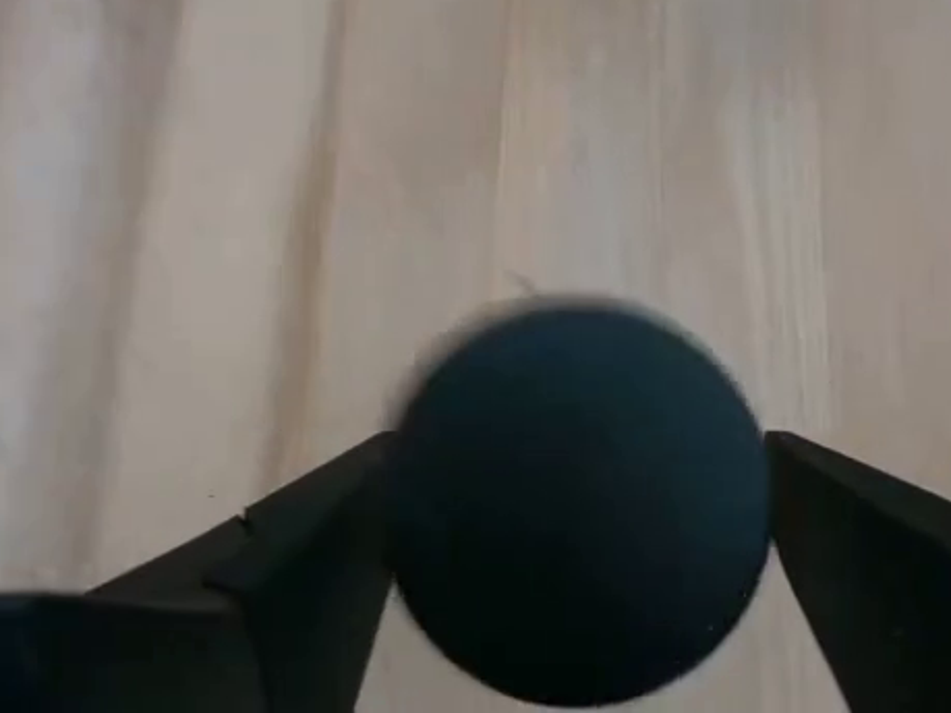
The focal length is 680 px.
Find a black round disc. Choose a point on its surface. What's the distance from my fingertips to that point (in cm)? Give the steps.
Where the fingertips would meet: pixel (581, 459), depth ≈ 10.9 cm
Black round disc: pixel (581, 496), depth ≈ 8.8 cm
Forward = object depth − fingertip depth = 8.8 − 10.9 = -2.1 cm
Right of the fingertips ≈ -0.2 cm
Down from the fingertips ≈ 0.1 cm
Straight-line distance = √(forward² + right² + down²) = √((-2.1)² + (-0.2)² + 0.1²) = 2.1 cm
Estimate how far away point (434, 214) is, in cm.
19.6
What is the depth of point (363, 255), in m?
0.19
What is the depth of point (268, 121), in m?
0.20
